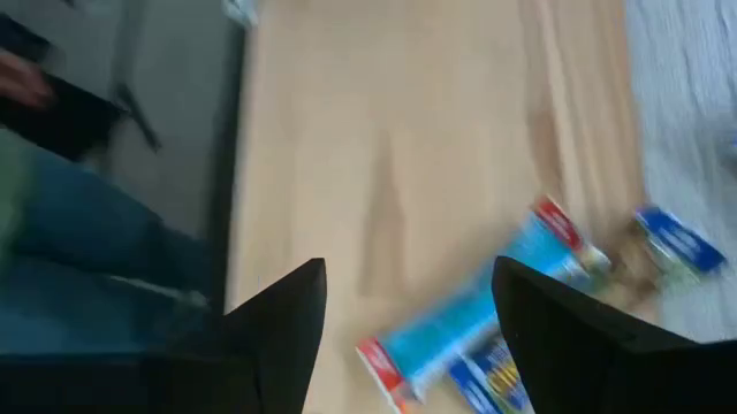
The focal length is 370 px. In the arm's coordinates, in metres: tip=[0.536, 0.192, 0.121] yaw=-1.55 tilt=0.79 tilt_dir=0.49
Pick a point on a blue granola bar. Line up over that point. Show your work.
Blue granola bar: at (466, 328)
Where the gripper would land: (475, 299)
Offset right in the image ≈ -0.005 m
Offset up in the image ≈ -0.015 m
Image right, in the arm's axes = (cos(yaw), sin(yaw)) = (cos(-1.55), sin(-1.55)) = (0.021, -1.000)
Image up, in the arm's axes = (-sin(yaw), cos(yaw)) = (1.000, 0.021)
Move = offset right × image right + offset up × image up = -0.005 × (0.021, -1.000) + (-0.015) × (1.000, 0.021) = (-0.015, 0.005) m
Target = tip + move = (0.536, 0.192) + (-0.015, 0.005) = (0.521, 0.197) m
Distance to move = √((-0.015)² + 0.005²) = 0.016 m
Lined up before moving (within 0.02 m)? 0.016 < 0.02, so yes
